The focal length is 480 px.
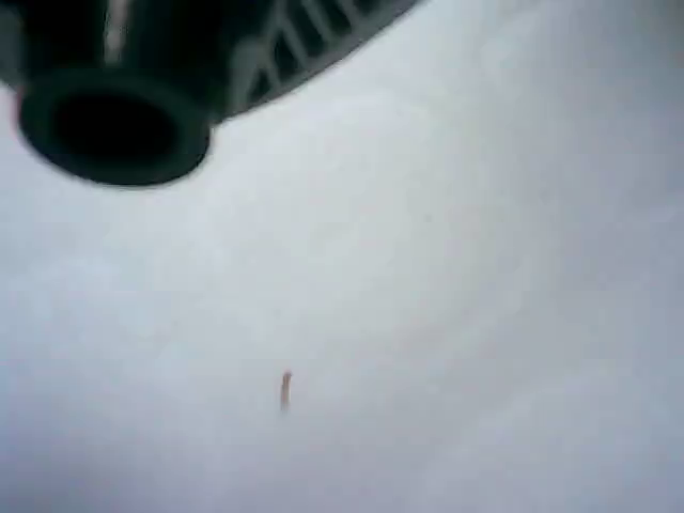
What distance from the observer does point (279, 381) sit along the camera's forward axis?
0.234 metres

